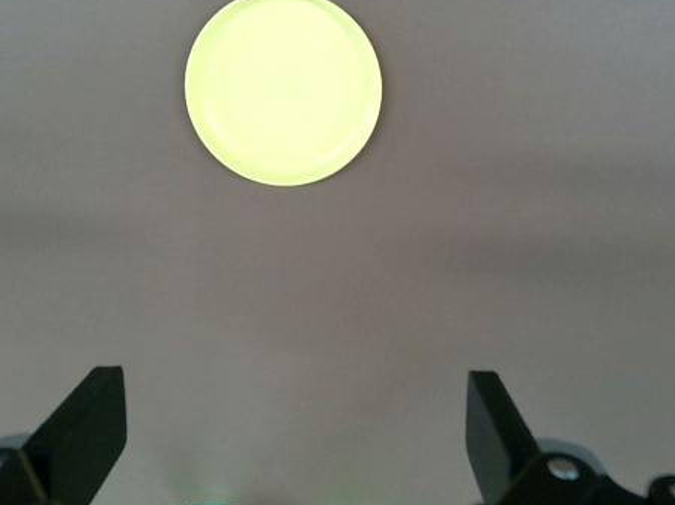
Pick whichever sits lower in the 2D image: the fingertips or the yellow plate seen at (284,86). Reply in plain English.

In the 2D image, the fingertips appear lower than the yellow plate seen at (284,86).

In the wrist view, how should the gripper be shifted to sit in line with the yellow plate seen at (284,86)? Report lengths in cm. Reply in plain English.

3.9 cm left and 9.7 cm up, then it's aligned.

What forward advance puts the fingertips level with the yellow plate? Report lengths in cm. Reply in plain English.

Approximately 40.9 cm.

